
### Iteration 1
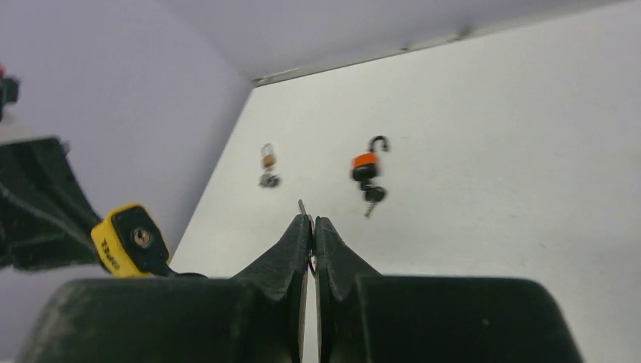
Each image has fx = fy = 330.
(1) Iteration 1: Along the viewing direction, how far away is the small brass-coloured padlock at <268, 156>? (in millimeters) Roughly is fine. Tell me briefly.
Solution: Approximately 780 mm.
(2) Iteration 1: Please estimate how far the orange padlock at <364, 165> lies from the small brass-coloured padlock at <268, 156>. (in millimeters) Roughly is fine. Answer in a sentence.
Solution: The distance is about 294 mm.

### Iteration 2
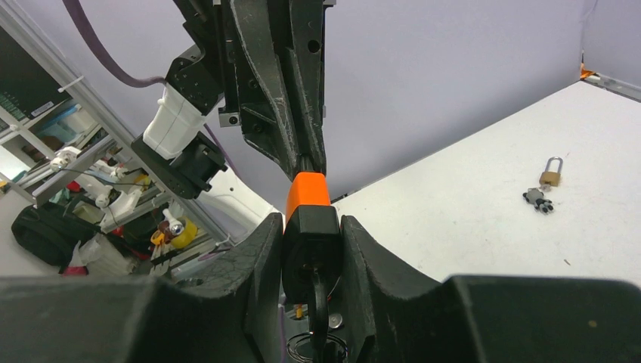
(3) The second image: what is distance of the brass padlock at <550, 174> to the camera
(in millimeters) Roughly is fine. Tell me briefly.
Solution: 630 mm or so.
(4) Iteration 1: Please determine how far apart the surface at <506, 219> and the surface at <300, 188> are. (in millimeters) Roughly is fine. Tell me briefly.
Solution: Somewhere around 380 mm.
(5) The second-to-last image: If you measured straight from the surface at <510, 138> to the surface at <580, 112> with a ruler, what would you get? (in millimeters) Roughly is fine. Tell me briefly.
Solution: About 83 mm apart.
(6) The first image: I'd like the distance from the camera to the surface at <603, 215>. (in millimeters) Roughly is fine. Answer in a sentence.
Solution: I'd say 352 mm.
